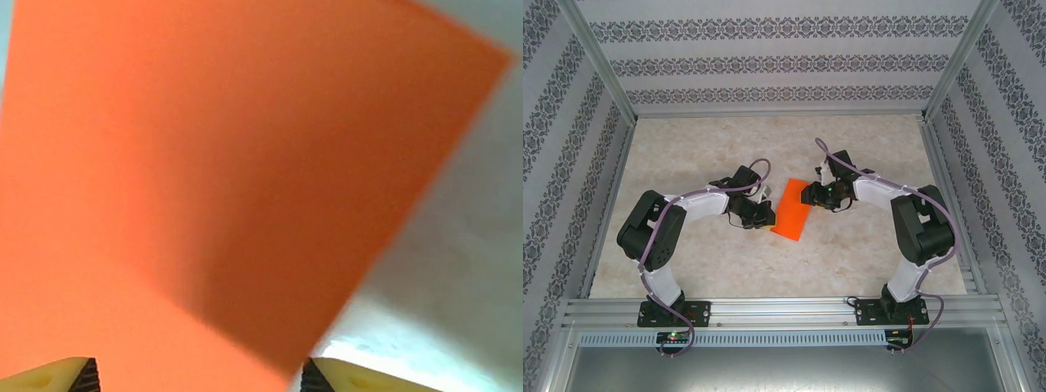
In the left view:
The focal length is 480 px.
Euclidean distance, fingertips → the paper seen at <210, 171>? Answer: I'd put it at 2.1in.
